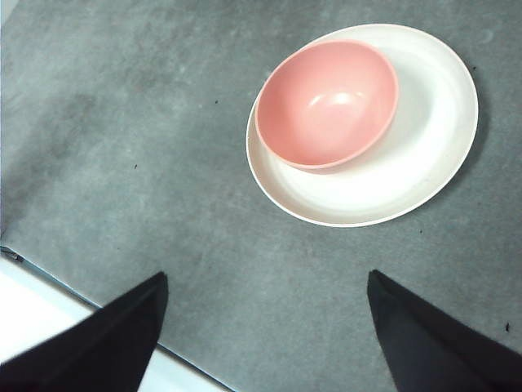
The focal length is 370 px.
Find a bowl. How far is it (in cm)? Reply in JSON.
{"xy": [327, 104], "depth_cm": 37.7}
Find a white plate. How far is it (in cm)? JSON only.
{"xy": [379, 185], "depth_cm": 32.3}
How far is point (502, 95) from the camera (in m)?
0.314
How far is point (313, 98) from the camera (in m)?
0.378
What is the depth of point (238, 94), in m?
0.431
